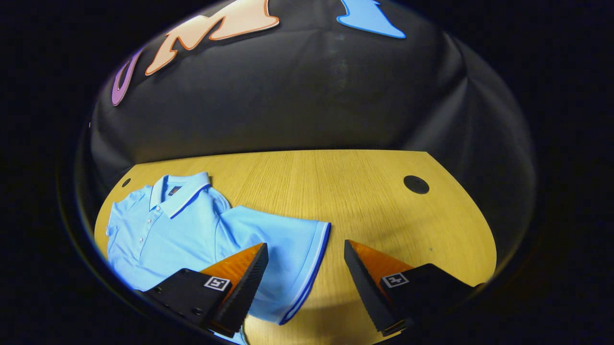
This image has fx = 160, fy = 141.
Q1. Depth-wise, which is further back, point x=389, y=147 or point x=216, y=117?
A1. point x=389, y=147

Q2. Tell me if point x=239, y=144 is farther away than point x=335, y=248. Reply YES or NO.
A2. YES.

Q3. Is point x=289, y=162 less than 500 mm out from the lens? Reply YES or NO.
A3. YES.

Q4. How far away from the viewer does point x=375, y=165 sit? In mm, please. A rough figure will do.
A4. 303

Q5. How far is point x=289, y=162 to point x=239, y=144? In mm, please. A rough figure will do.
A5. 144

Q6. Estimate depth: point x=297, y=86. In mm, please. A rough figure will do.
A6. 255

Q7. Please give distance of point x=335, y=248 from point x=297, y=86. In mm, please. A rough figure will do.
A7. 316

